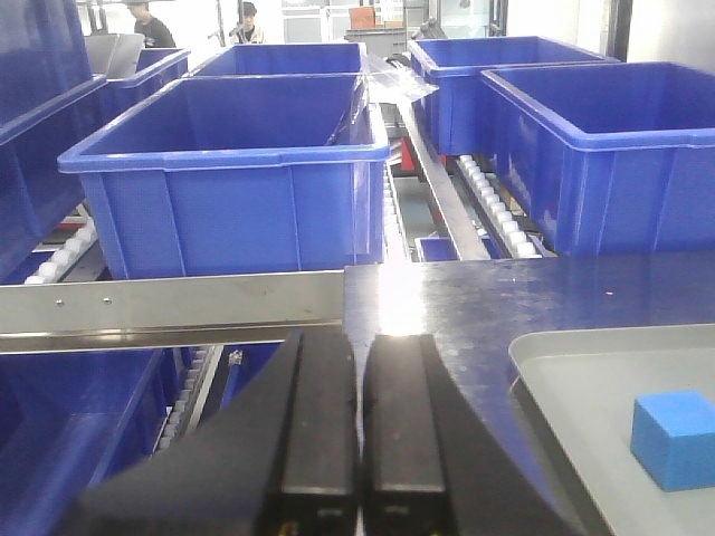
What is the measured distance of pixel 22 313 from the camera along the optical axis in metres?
0.66

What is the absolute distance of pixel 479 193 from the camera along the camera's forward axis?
925 millimetres

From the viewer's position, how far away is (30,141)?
29.72 inches

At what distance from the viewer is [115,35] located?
1.33 metres

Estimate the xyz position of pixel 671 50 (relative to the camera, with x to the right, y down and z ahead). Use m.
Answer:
(0.711, -0.421, 1.228)

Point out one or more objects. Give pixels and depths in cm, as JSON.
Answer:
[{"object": "shelf", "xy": [169, 306], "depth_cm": 65.9}]

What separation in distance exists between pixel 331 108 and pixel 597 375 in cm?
73.1

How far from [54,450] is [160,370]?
0.25 m

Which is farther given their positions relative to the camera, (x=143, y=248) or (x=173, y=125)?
(x=173, y=125)

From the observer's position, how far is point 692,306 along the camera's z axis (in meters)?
0.51

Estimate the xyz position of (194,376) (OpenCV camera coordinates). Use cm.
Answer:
(-37.5, 33.1, 137.2)

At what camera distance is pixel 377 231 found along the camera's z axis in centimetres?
64.9

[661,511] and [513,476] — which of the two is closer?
[513,476]

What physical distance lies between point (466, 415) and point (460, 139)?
3.348 feet

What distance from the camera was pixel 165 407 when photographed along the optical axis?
1.24 meters

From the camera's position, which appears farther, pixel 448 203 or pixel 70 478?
pixel 70 478

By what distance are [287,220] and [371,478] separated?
55.0 centimetres

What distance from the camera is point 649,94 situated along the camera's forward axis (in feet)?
3.27
